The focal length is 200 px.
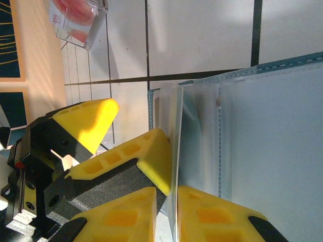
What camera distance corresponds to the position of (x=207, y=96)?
10.8cm

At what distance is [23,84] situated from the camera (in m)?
0.61

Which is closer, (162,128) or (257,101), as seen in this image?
(257,101)

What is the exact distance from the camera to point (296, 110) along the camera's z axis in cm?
7.4

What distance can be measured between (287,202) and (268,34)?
0.233 feet

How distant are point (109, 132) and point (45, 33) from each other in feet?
1.74

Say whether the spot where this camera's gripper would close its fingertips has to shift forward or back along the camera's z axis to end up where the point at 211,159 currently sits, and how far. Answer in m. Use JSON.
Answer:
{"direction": "forward", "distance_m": 0.018}

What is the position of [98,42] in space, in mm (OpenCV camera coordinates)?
(-88, -113, 278)

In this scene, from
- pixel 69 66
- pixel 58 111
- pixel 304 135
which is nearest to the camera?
pixel 304 135

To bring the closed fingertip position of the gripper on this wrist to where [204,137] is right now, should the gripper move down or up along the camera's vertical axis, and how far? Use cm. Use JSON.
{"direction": "up", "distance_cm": 2.6}

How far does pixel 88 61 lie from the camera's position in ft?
1.10

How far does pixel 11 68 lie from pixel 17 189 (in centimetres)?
61.6

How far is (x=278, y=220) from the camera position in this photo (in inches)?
3.40

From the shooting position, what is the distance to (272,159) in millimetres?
85

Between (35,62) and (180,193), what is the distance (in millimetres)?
701

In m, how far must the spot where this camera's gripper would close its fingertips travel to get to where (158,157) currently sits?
0.03

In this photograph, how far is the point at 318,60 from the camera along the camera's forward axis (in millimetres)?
69

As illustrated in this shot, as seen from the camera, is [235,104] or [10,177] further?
[10,177]

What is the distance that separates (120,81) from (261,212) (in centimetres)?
18.8

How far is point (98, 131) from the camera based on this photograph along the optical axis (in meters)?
0.21

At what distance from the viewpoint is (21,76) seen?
60.1 centimetres

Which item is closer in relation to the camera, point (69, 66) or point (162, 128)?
point (162, 128)

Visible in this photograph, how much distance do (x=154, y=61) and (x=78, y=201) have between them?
0.383ft

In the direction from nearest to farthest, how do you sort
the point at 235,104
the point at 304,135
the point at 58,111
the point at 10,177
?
the point at 304,135
the point at 235,104
the point at 10,177
the point at 58,111

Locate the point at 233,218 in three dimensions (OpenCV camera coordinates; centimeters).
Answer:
(2.3, 3.0, 6.2)

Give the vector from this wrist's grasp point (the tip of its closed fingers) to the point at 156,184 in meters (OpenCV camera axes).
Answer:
(-0.005, 0.001, 0.021)

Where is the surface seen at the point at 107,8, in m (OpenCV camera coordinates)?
(-0.064, -0.136, 0.234)
